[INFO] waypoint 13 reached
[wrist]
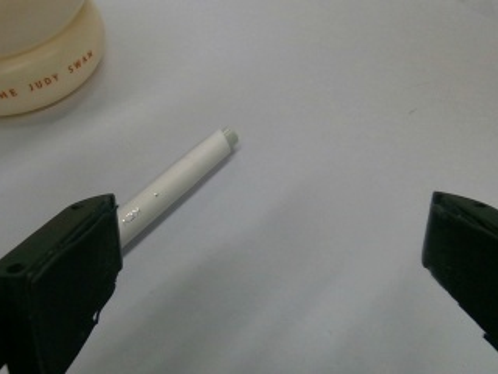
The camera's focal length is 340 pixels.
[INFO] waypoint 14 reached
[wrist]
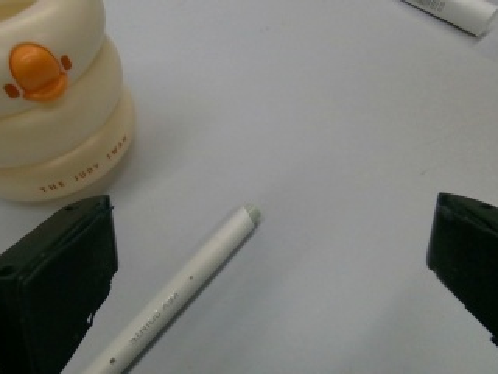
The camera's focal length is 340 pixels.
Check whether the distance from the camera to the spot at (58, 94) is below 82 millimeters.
No
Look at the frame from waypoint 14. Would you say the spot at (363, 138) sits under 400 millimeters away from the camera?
Yes
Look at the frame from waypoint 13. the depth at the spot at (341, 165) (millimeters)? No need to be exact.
It's about 177 millimeters away.
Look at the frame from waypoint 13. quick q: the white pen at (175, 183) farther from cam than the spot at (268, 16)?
No
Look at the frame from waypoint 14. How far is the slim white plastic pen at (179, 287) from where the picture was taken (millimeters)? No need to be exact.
The camera is 159 millimeters from the slim white plastic pen at (179, 287).
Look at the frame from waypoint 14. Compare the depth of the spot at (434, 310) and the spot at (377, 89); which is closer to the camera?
That would be the spot at (434, 310).
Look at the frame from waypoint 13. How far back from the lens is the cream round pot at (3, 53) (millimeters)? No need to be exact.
Around 139 millimeters.
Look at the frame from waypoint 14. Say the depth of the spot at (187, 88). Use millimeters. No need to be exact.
The camera is 244 millimeters from the spot at (187, 88).
